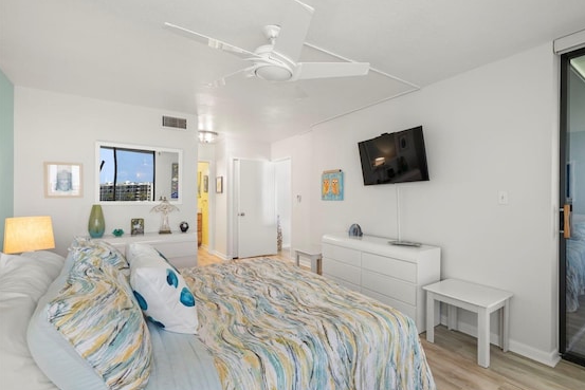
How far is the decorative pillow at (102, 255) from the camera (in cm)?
185.4
